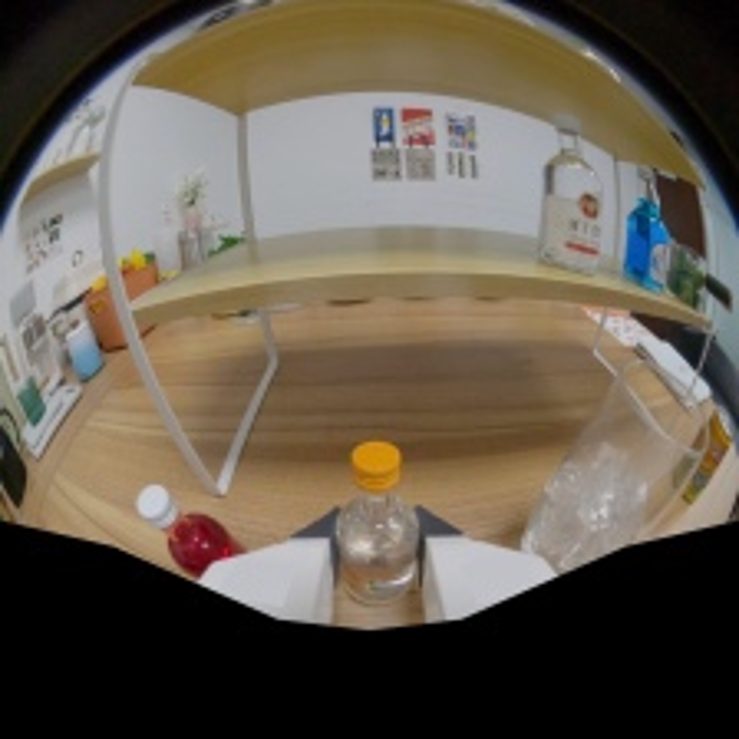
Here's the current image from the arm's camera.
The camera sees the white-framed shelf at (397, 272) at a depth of 10 centimeters.
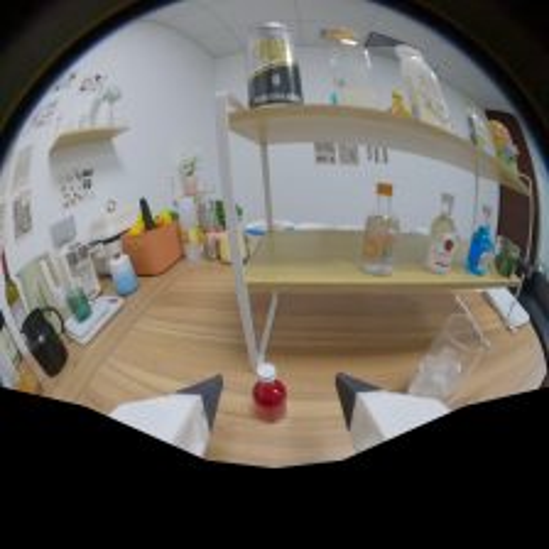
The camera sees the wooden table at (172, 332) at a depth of 38 centimeters.
